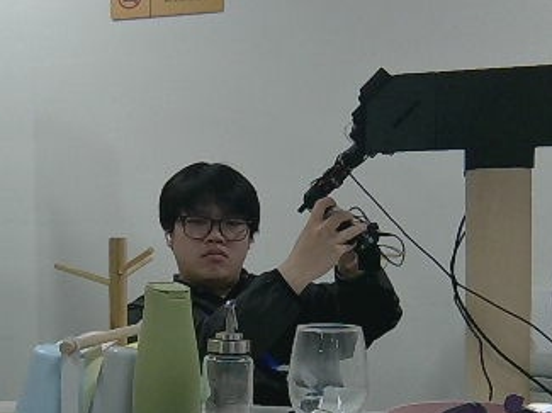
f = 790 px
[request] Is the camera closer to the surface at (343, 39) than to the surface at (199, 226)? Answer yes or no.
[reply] no
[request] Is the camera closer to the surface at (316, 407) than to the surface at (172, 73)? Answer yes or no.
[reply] yes
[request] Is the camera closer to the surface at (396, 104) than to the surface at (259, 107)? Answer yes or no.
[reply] yes
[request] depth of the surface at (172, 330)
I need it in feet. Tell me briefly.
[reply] I'd estimate 2.5 feet.
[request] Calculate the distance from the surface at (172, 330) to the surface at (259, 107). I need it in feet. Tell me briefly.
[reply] My estimate is 6.3 feet.
